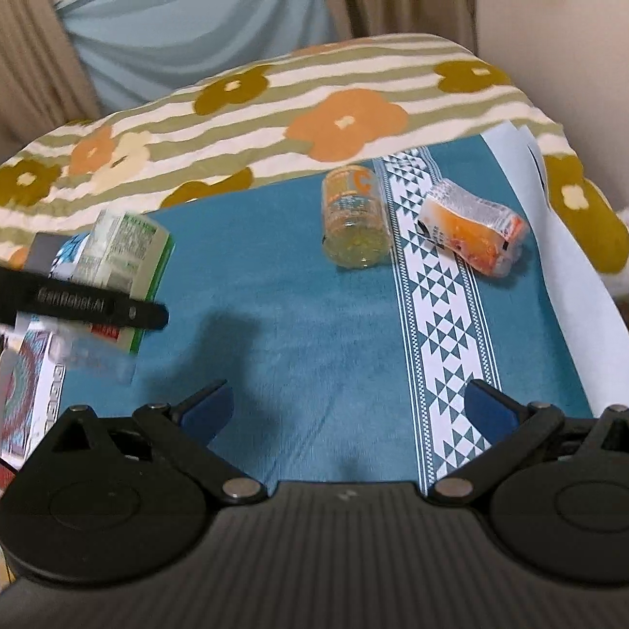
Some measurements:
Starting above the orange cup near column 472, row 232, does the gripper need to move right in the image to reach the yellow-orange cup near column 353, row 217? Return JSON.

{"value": "no"}

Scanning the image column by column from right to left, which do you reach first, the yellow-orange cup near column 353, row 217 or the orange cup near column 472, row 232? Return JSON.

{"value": "the orange cup"}

